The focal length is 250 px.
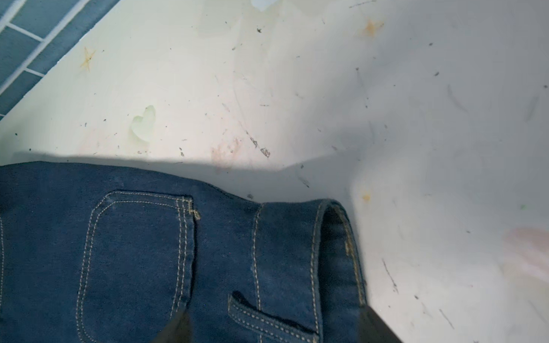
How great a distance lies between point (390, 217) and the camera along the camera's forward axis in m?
0.15

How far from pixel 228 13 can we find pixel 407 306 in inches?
9.41

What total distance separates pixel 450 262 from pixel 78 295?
29.9 cm

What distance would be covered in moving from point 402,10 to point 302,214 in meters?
0.14

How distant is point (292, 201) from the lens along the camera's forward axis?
174mm

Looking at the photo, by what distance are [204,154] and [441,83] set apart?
0.556ft

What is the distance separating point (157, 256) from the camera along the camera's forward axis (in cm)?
19.8

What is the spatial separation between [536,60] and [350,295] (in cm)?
15.1

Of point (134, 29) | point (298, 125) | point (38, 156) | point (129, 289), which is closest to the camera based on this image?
point (298, 125)

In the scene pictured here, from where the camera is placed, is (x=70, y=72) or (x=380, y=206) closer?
(x=380, y=206)

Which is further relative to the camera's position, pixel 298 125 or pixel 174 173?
pixel 174 173

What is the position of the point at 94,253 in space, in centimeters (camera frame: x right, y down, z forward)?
(-16.8, 7.1, 22.8)

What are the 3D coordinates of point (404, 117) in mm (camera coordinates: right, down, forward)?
(77, -30, 153)

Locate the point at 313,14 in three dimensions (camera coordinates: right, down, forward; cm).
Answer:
(2.8, -10.6, 18.4)

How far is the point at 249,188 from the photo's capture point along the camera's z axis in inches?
7.42

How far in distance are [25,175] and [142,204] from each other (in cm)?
19.1

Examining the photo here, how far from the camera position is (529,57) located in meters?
0.13

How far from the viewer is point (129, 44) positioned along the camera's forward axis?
0.872ft

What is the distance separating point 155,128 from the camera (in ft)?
0.77

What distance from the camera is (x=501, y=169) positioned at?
5.22 inches

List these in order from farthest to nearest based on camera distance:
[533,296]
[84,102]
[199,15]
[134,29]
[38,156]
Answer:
[38,156] > [84,102] > [134,29] > [199,15] > [533,296]

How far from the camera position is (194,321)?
0.18 metres
